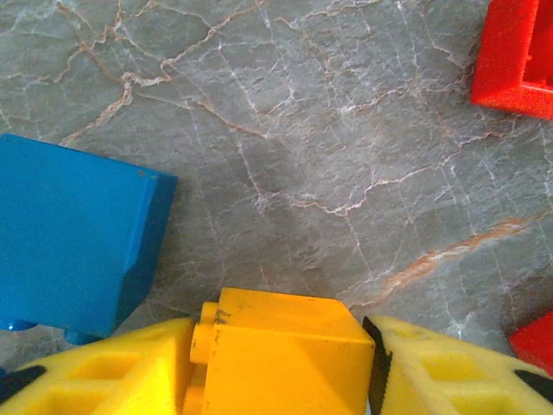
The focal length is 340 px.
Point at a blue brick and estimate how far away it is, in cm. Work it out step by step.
Position in the image: (83, 216)
Opposite edges: (49, 324), (89, 154)
Span in the image = √((89 − 49)² + (324 − 154)²) = 175 px
Physical span ≈ 3.8 cm
Depth = focal length × physical span / span in the image = 340 × 3.8 / 175 = 7.4 cm
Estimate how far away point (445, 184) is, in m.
0.111
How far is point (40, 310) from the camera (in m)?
0.073
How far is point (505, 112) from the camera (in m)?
0.111
